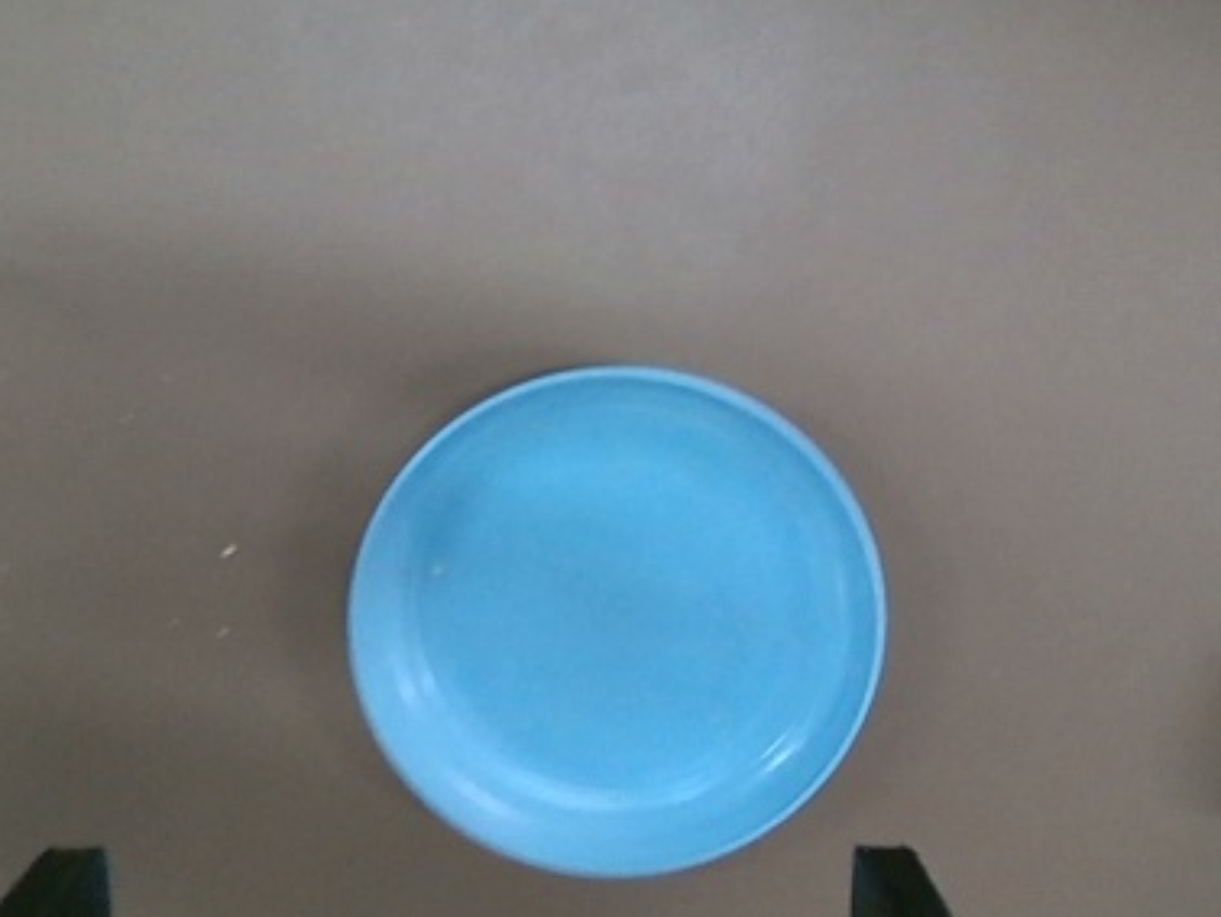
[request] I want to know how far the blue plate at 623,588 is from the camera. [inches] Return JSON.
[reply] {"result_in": 19.0}
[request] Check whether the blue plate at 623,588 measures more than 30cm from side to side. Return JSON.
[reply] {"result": false}
